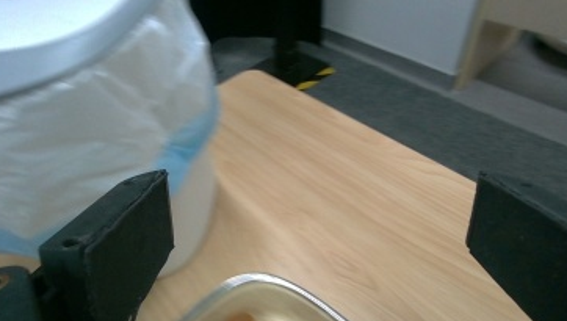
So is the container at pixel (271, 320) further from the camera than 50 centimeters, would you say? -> No.
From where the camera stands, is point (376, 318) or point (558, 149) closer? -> point (376, 318)
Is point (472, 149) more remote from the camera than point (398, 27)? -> No.
